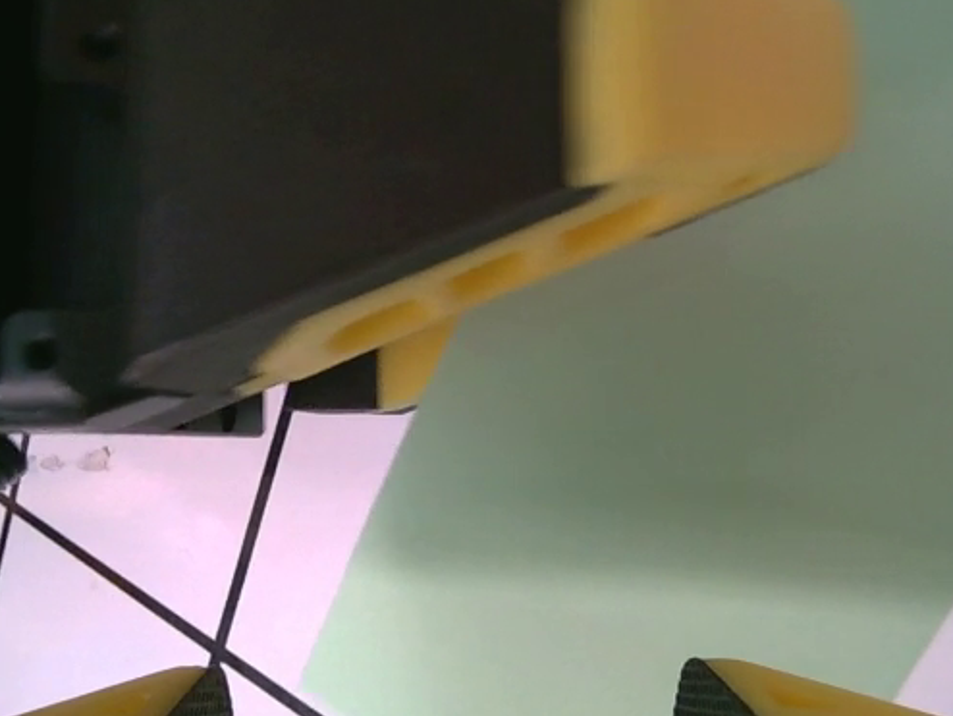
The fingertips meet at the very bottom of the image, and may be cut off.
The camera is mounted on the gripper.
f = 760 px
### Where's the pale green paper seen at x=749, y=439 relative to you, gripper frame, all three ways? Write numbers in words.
six centimetres right, then one centimetre up, then six centimetres forward

